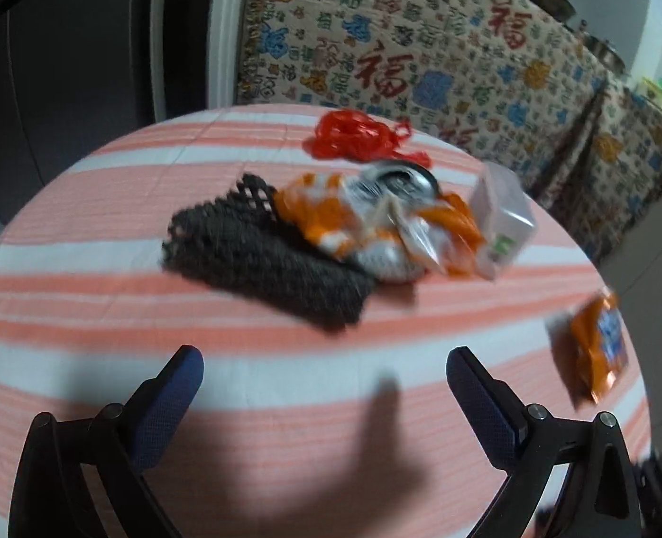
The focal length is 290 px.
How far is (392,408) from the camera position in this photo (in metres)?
0.127

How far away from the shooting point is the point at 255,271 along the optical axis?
0.438ft

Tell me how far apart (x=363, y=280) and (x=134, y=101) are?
0.625 metres

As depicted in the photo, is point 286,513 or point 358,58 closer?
point 286,513

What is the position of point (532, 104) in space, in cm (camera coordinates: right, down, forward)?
(51.6, -41.3, 52.9)

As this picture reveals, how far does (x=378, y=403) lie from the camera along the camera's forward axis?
0.419ft

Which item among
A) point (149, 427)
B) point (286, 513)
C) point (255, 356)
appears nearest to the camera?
point (149, 427)

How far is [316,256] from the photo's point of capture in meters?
0.142

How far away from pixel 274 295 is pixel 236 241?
0.034 metres

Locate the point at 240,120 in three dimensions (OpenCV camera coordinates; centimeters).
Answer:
(-9.0, -14.9, 26.0)

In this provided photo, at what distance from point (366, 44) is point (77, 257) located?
57.1 centimetres

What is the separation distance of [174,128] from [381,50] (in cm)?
43.8

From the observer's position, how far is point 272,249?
0.447 feet

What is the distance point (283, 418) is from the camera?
11.5 centimetres

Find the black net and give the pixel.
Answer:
(260, 260)

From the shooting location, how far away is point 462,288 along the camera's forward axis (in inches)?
7.27

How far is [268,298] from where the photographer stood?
0.490 ft

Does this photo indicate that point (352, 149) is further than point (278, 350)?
Yes
